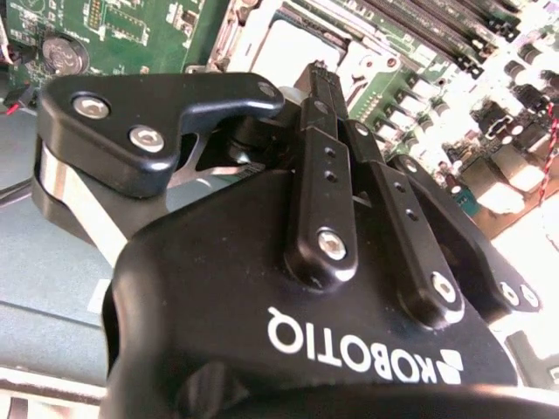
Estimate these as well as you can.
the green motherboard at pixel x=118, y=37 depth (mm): 183
